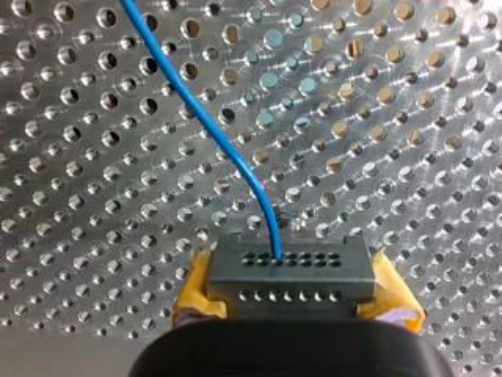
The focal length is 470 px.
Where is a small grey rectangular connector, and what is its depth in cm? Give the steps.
Pixel: (311, 285)
Opposite edges: (209, 276), (374, 278)
Size in pixels = √((374 − 209)² + (278 − 276)²) = 165 px
Actual size ≈ 4.4 cm
Distance = focal length × actual size ÷ size in pixels = 470 × 4.4 ÷ 165 = 12.5 cm
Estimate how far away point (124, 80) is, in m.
0.24
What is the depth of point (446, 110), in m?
0.24
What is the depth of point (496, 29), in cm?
22.8
